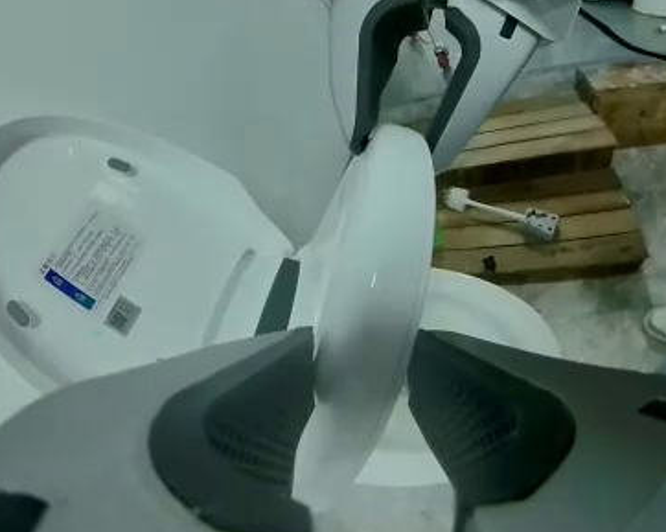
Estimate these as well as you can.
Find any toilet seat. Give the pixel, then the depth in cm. [381, 225], 10.5 cm
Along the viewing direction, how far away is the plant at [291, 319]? I can't find the plant in this picture.
